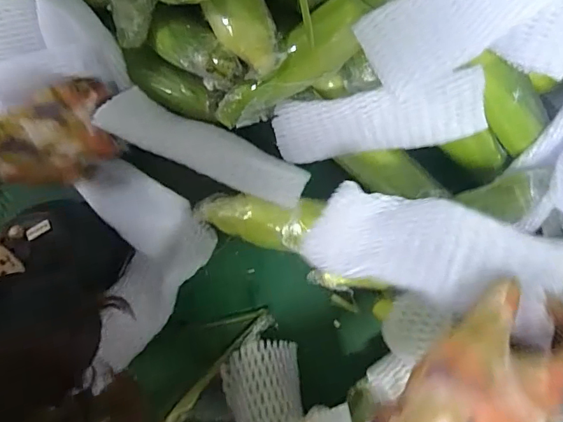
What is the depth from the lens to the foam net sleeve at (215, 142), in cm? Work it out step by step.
Edge pixels: (104, 104), (300, 196)
Real size across the line of sight ≈ 22.2 cm
Size in the image = √((300 - 104)² + (196 - 104)²) = 217 px
Focal length ≈ 450 px
Depth = focal length × real size / size in the image = 450 × 22.2 / 217 = 46.0 cm
